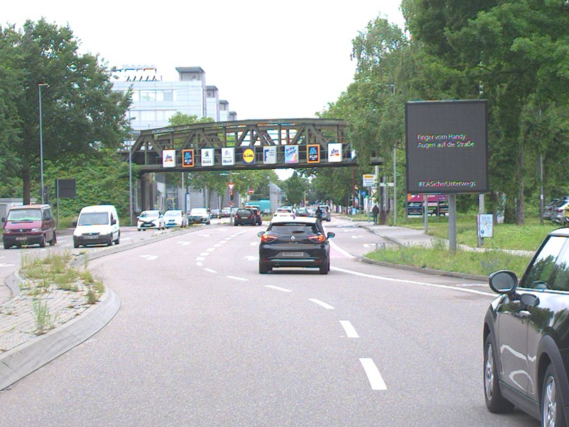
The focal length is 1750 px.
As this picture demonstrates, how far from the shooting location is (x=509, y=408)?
511 inches

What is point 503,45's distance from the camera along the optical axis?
145 feet

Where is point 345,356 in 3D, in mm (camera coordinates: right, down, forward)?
(605, 1419, 17439)

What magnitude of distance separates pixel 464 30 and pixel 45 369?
98.3 feet

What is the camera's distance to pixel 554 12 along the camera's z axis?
43677 mm

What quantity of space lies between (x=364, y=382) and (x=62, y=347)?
12.3 ft

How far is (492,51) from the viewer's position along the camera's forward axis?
44408 mm

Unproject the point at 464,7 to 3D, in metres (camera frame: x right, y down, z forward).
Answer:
(4.78, -5.42, 46.29)

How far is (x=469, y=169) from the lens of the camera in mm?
51084

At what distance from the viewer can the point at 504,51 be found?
44.1 m

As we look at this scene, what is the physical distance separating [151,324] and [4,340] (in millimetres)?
4946

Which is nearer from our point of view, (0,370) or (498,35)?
(0,370)

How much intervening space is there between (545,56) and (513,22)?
118 centimetres

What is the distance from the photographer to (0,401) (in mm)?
13460

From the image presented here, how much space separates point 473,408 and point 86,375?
13.0 ft

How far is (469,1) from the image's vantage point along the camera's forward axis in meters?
45.1

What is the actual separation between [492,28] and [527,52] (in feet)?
24.4

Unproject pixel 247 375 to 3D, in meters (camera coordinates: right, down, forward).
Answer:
(-0.33, 1.43, 15.48)

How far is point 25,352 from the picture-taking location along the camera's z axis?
52.0 feet
